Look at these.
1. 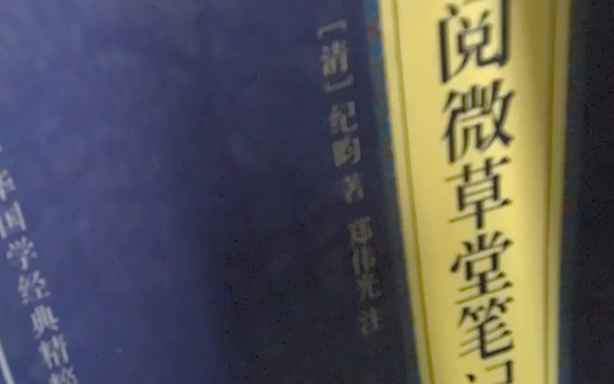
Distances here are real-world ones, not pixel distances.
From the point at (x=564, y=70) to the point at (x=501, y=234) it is three centimetres.
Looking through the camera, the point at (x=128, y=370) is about eight centimetres away.
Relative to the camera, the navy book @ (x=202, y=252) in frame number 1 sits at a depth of nine centimetres.
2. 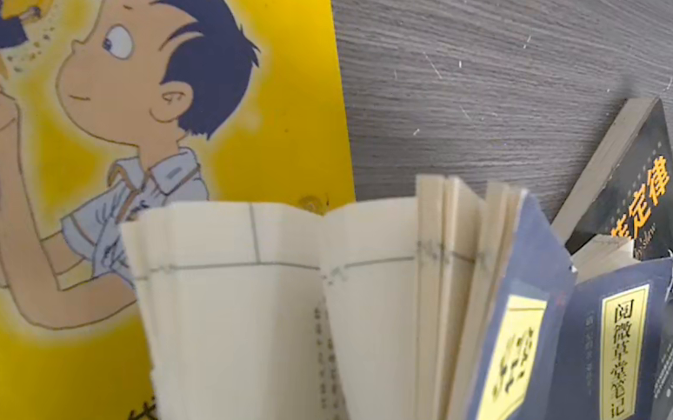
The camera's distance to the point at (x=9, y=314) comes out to fifteen centimetres.
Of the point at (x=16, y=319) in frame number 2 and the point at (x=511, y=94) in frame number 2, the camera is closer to the point at (x=16, y=319) in frame number 2.
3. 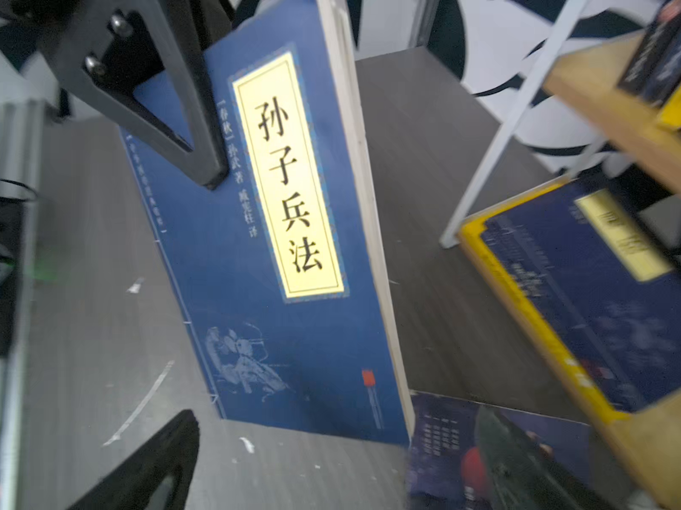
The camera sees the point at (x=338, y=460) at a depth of twenty-six centimetres.
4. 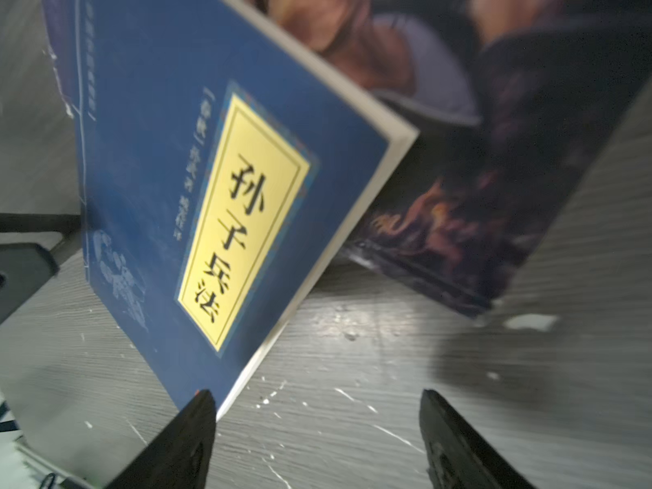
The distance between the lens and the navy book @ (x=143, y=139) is ten centimetres.
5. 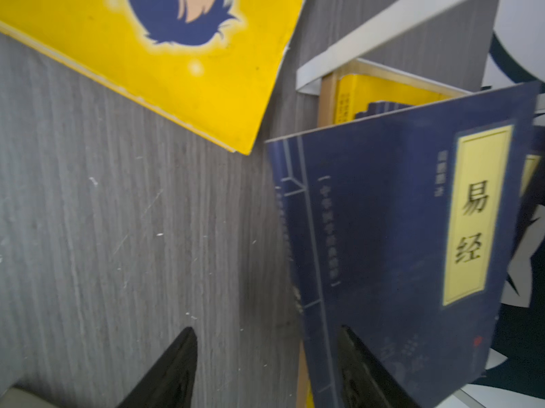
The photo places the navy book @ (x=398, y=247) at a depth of twelve centimetres.
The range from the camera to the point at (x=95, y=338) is thirteen centimetres.
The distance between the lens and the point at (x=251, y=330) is eighteen centimetres.
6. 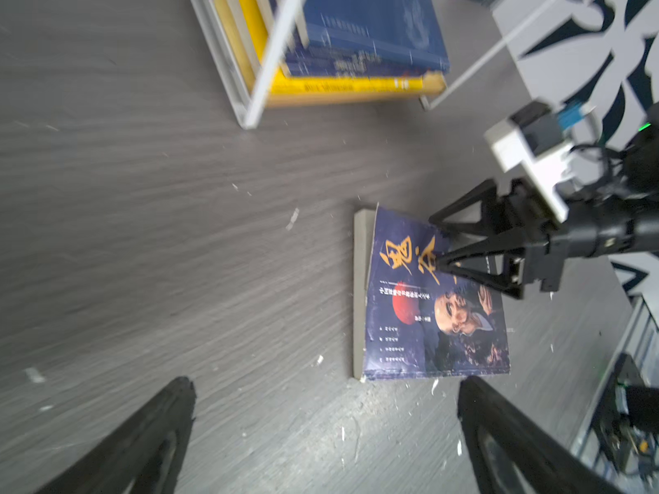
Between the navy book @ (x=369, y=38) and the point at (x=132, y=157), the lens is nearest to the point at (x=132, y=157).
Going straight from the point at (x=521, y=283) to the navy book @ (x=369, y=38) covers twenty-five centimetres.
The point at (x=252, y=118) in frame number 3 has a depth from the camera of twelve centimetres.
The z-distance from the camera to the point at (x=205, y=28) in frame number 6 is twenty-five centimetres.
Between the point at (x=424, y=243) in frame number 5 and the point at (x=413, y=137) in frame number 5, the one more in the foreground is the point at (x=413, y=137) in frame number 5.
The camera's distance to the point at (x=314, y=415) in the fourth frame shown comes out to fourteen centimetres.
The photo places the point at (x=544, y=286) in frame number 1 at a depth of thirteen centimetres.
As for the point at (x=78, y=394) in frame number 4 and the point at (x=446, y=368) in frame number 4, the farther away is the point at (x=78, y=394) in frame number 4.
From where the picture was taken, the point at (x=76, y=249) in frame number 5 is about twelve centimetres away.
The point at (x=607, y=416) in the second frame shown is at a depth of thirty-two centimetres.
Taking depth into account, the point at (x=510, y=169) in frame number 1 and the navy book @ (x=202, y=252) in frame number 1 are six centimetres apart.
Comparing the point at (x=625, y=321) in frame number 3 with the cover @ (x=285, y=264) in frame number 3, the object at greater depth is the point at (x=625, y=321) in frame number 3.
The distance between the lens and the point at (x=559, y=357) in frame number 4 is eight centimetres.
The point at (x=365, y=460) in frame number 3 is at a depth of twenty-six centimetres.
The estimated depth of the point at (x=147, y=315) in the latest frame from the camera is eighteen centimetres.
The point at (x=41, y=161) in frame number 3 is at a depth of forty-one centimetres.
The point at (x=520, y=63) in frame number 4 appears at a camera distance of six centimetres.
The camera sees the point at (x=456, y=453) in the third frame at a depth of twenty-five centimetres.
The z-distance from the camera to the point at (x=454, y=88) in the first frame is eleven centimetres.
